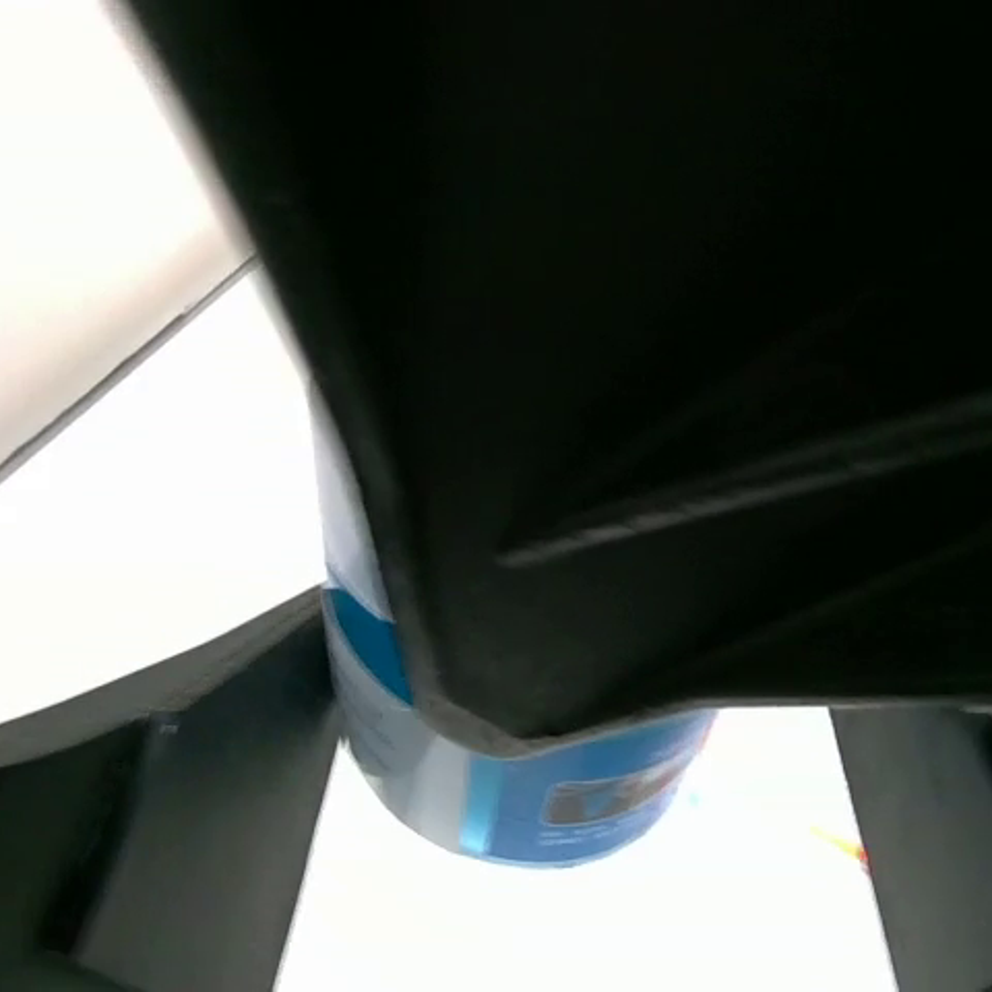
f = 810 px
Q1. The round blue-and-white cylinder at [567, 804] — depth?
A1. 10.5 cm

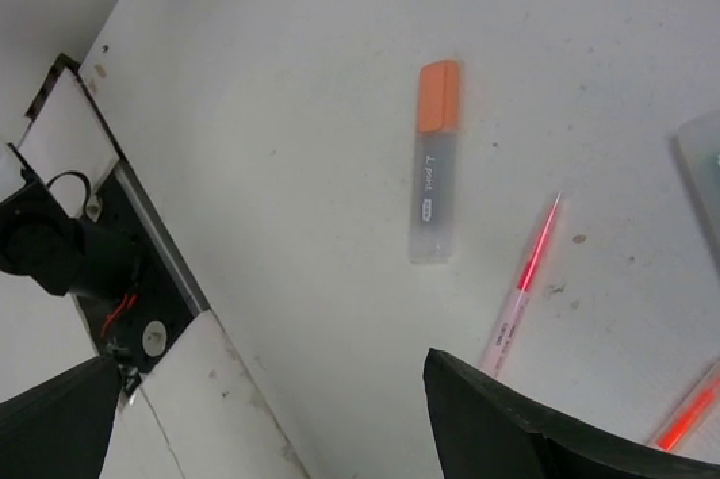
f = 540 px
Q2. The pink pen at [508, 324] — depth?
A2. 26.9 cm

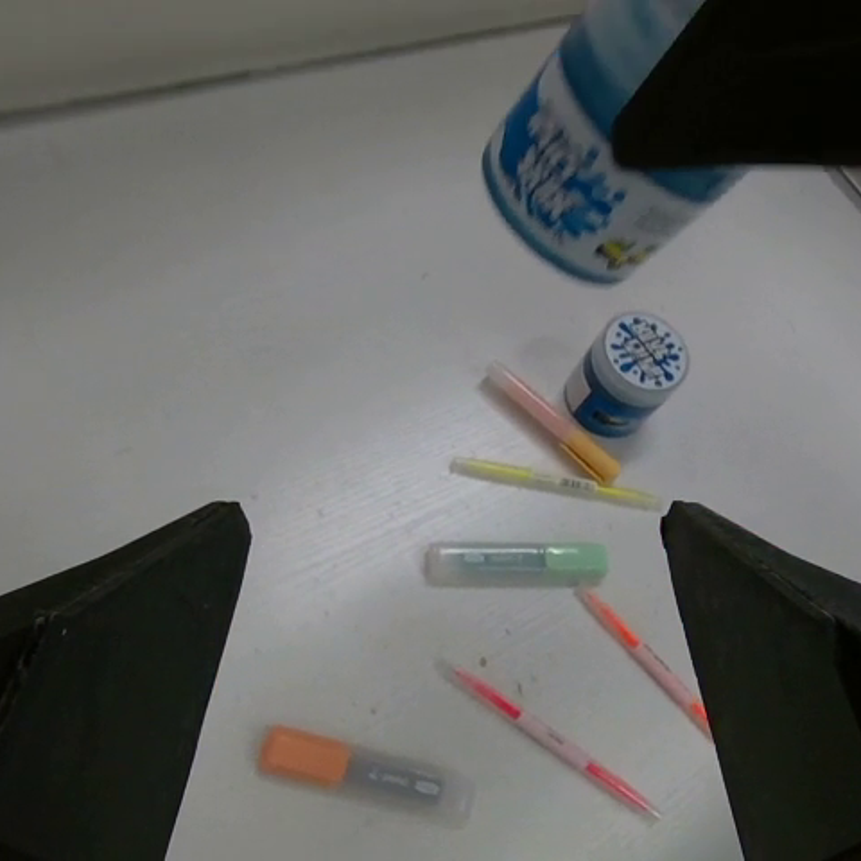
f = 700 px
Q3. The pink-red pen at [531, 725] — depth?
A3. 40.9 cm

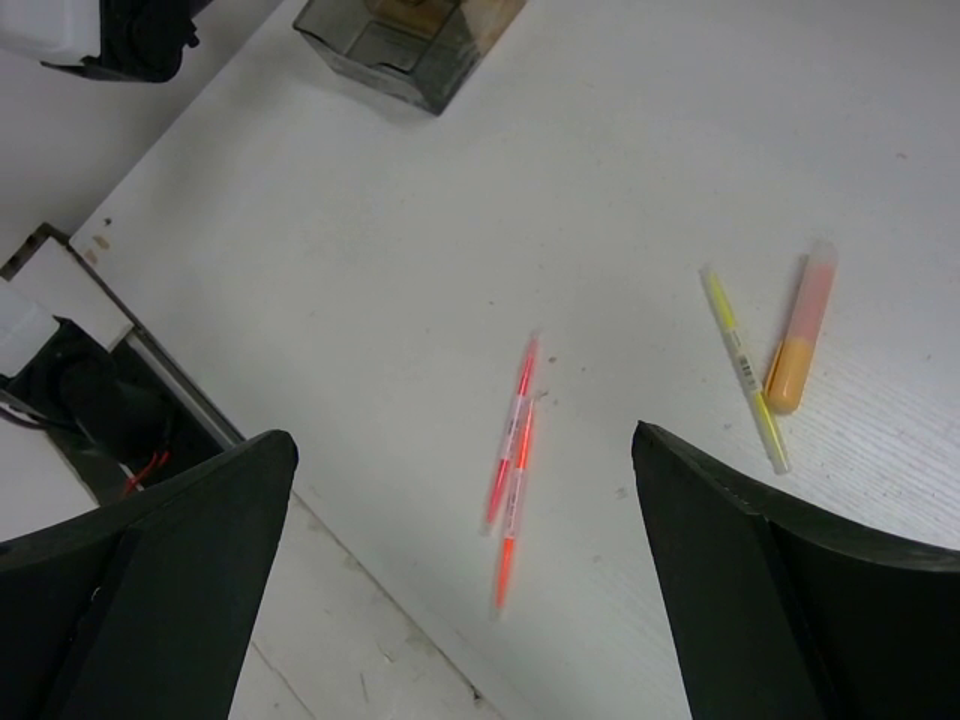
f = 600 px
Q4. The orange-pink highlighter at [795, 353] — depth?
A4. 37.8 cm

